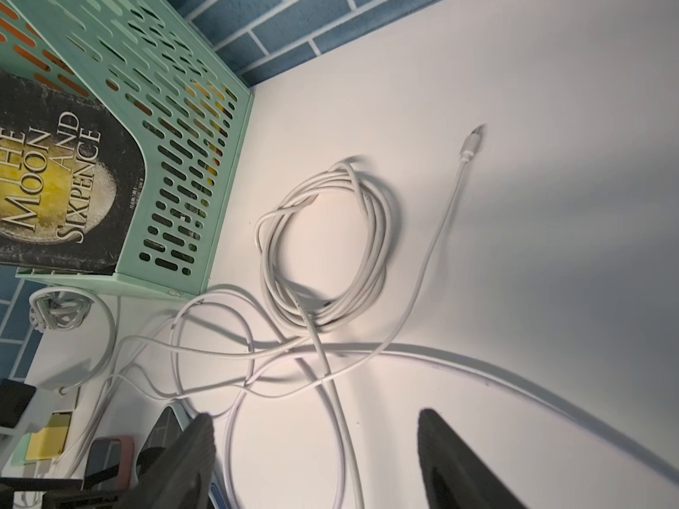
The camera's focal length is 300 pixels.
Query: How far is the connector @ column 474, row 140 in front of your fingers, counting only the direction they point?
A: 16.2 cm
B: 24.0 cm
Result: A
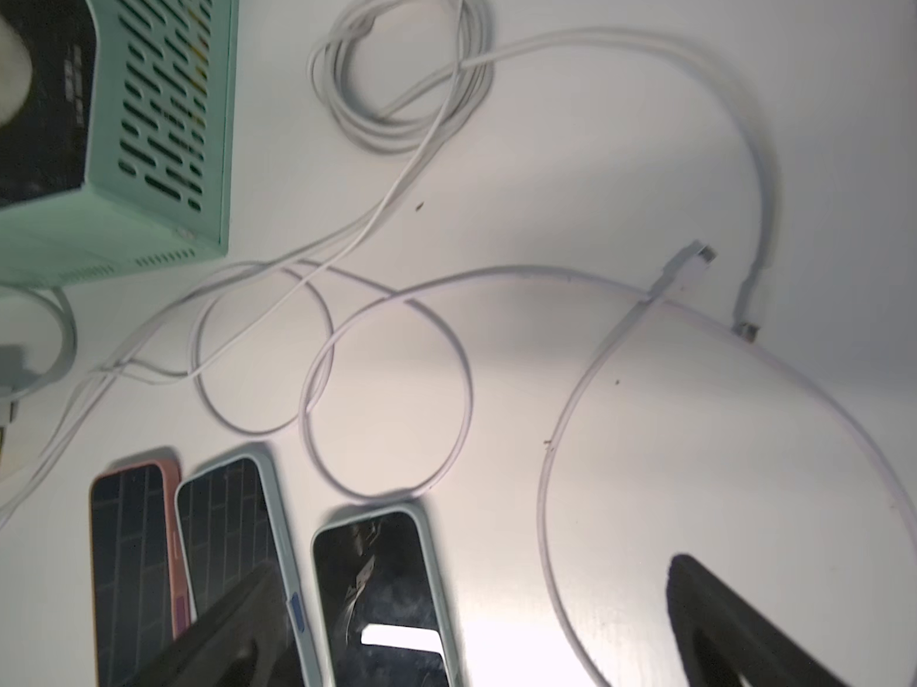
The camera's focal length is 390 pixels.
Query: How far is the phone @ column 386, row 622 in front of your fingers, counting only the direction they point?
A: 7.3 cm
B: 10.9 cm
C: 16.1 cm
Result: A
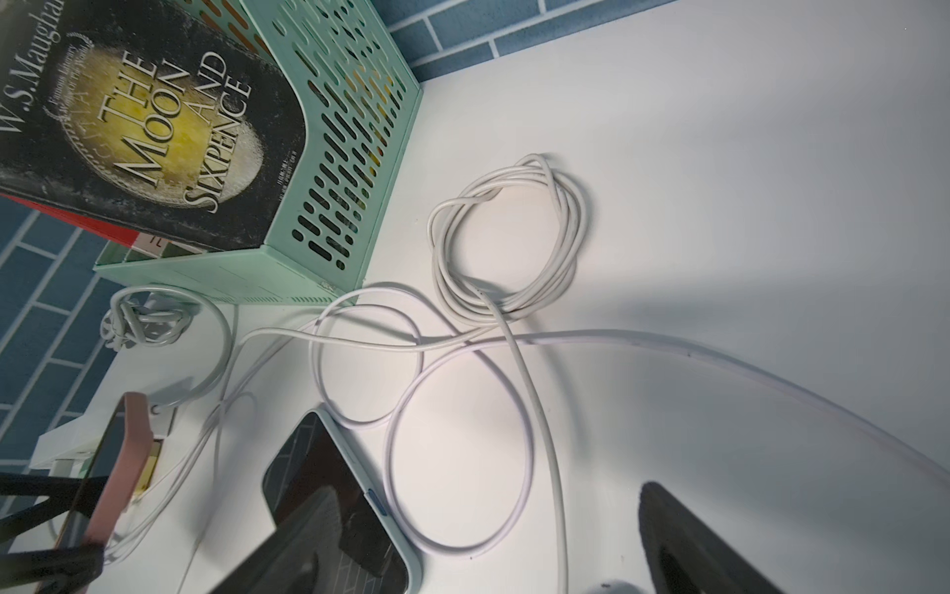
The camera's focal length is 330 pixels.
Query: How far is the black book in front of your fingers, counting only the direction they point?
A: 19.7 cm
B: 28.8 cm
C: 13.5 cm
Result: A
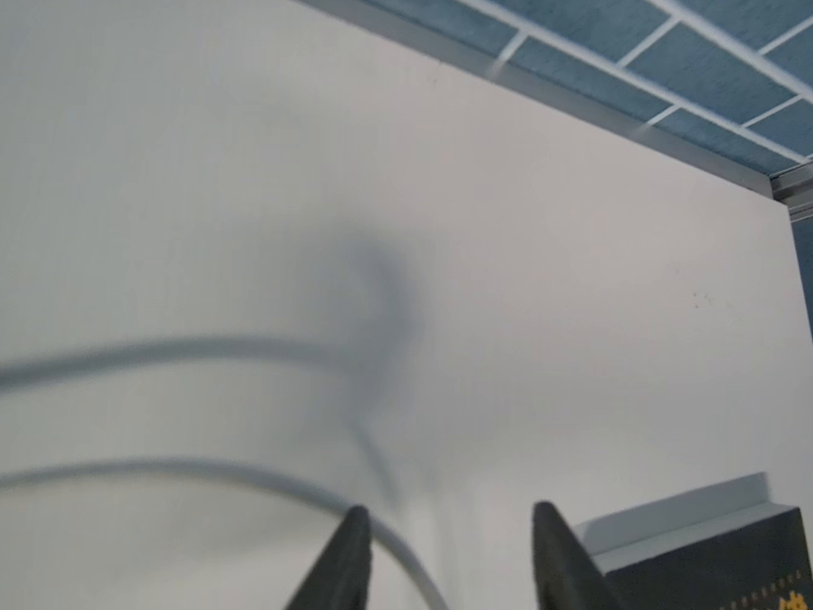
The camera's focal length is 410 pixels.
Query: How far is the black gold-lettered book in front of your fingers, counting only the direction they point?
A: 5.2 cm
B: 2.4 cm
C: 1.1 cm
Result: A
